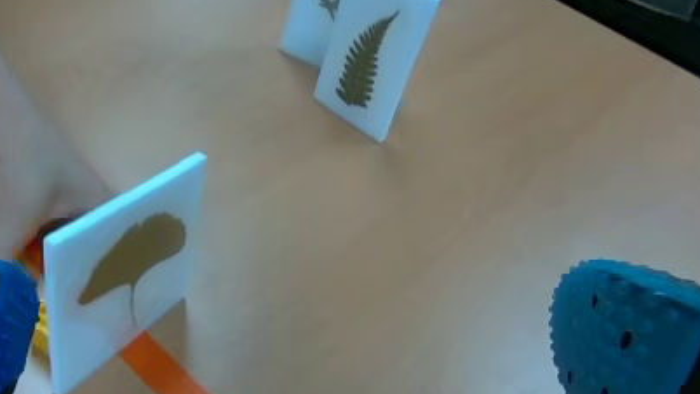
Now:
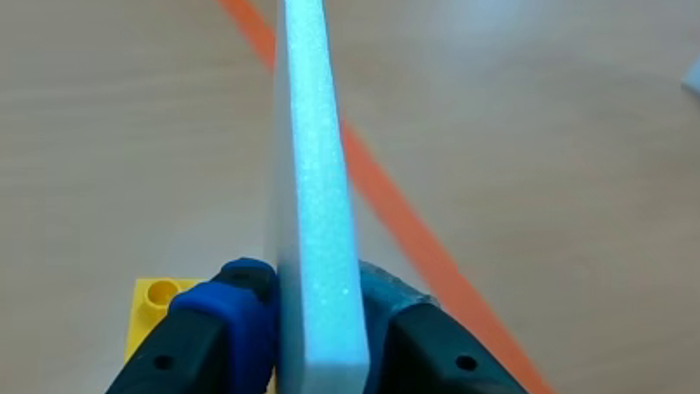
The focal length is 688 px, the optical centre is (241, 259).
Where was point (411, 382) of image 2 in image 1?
on the gripper
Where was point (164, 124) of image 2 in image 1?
out of view
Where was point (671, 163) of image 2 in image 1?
[269, 129]
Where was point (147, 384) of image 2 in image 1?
on the gripper
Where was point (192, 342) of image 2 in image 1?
on the gripper
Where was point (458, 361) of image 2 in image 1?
on the gripper
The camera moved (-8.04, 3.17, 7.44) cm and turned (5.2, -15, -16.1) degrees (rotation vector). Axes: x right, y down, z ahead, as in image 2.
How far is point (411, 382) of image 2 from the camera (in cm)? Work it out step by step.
In image 1: it moves with the camera, so can't triangulate
Estimated depth ≈ 9.0 cm
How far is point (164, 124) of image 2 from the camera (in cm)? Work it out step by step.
In image 1: out of view, so can't triangulate
Estimated depth ≈ 32.5 cm
